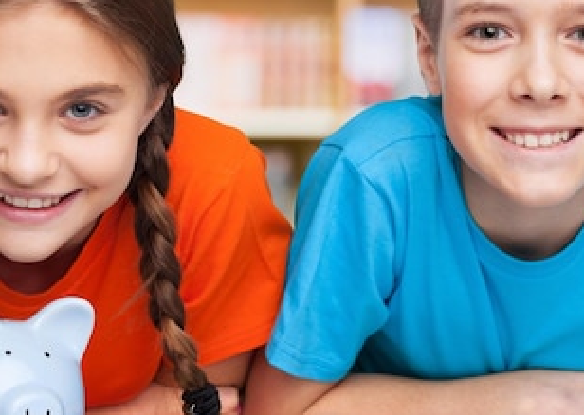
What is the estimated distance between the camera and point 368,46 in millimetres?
2983

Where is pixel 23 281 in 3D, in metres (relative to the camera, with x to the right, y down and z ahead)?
(-0.22, 0.06, 1.24)

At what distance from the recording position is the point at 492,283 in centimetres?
125

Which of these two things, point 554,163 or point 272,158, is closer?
point 554,163

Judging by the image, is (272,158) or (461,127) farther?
(272,158)

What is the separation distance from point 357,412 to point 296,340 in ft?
0.25

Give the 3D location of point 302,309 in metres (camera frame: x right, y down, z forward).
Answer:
(0.01, 0.08, 1.17)

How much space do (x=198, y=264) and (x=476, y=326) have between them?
24cm

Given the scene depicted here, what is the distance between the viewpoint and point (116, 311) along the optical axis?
122 cm

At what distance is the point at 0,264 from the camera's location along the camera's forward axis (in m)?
1.23

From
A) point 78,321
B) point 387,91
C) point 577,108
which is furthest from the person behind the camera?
point 387,91

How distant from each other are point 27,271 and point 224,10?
6.67 ft

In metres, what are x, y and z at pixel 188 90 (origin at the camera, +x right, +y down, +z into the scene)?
(-0.21, -0.24, 3.01)

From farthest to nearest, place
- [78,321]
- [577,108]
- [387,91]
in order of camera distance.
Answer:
[387,91] → [577,108] → [78,321]

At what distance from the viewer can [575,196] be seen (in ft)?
4.11

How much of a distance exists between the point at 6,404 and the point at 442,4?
502 millimetres

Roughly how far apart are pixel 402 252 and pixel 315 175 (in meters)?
0.11

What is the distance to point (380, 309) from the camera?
1.21 m

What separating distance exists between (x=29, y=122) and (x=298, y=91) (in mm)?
1992

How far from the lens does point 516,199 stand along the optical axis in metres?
1.17

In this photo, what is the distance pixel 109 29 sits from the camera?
1.07 meters

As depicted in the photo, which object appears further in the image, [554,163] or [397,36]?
[397,36]

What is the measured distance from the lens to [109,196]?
1.12m
